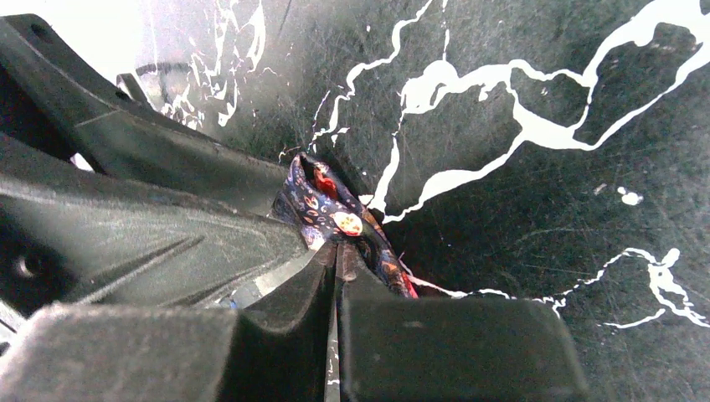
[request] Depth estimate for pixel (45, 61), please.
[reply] 12.4 cm
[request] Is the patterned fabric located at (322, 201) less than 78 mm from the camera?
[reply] no
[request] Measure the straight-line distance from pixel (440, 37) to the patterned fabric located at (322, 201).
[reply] 6.9 cm
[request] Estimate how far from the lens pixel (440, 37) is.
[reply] 9.8 cm
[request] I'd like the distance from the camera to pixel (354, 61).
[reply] 12.2 cm
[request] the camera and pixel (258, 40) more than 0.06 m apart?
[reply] yes
